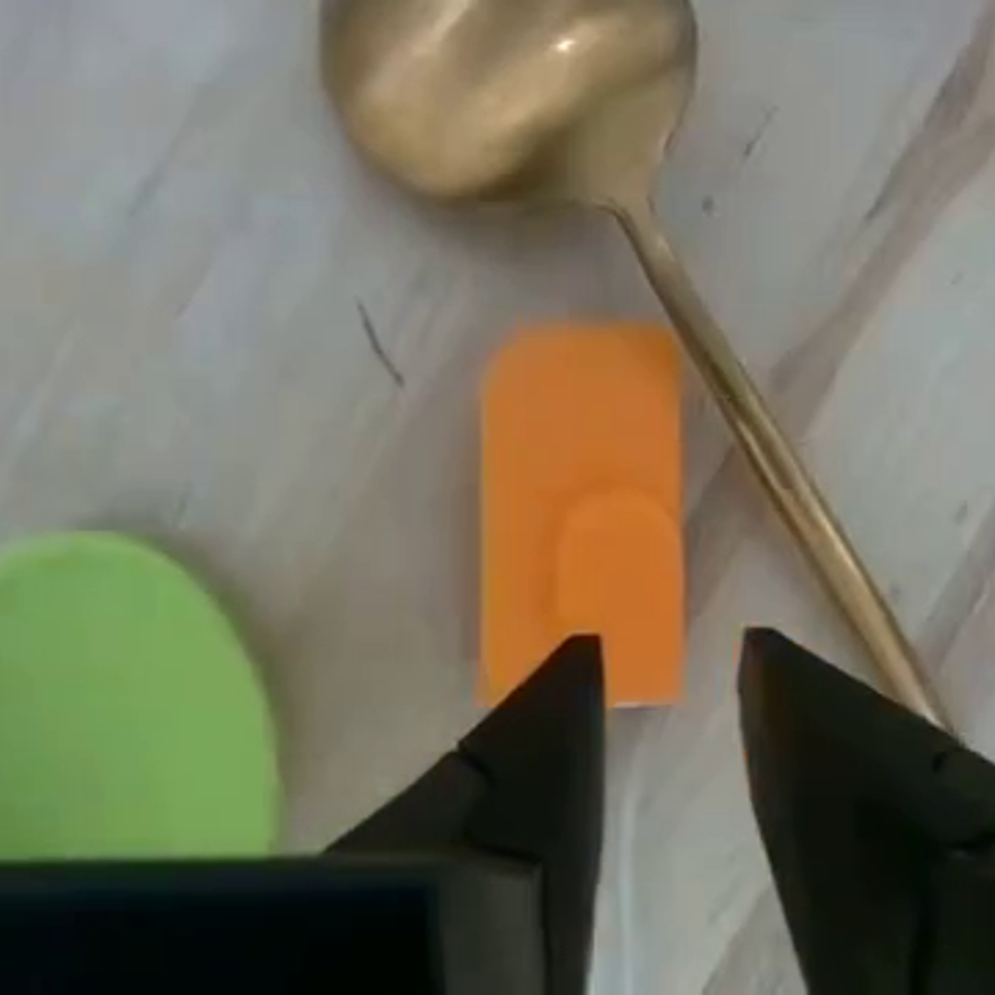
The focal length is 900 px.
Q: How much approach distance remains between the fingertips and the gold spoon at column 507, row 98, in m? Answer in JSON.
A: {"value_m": 0.042}
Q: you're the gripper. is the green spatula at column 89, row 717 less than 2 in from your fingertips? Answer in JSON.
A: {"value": false}
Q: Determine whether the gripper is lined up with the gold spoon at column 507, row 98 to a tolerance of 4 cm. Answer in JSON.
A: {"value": false}
